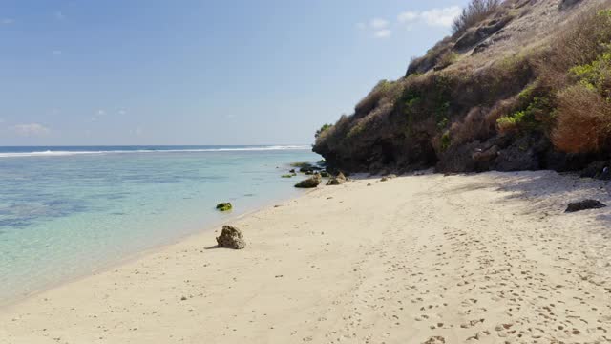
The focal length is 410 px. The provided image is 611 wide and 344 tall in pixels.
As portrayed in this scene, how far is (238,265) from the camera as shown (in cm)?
958

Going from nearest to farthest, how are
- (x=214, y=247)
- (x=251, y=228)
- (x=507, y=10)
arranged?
(x=214, y=247) < (x=251, y=228) < (x=507, y=10)

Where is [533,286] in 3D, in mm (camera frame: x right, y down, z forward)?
(3095, 1551, 5516)

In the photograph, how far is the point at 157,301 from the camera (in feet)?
24.9

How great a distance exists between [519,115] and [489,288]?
51.1ft

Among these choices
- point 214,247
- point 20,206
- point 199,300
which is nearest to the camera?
point 199,300

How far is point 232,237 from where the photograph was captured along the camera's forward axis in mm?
11250

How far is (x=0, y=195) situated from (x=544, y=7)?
44320 mm

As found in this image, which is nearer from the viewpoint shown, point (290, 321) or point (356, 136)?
point (290, 321)

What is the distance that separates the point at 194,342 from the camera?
228 inches

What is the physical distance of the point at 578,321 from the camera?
4492 mm

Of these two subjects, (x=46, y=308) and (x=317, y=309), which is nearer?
(x=317, y=309)

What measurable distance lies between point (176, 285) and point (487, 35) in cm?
3921

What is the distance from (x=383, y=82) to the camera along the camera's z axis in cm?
3812

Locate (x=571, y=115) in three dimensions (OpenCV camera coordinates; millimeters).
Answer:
(8089, -1728, 12344)

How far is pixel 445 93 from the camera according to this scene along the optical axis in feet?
92.8

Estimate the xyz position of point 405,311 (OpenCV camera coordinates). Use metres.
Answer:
(1.38, 1.93, 5.59)

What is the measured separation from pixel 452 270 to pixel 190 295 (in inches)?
189

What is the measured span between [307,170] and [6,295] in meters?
34.1

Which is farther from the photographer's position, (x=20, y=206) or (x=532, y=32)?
(x=532, y=32)

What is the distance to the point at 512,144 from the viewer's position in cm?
1844

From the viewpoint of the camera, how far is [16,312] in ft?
25.2

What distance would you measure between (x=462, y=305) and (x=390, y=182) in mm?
15896
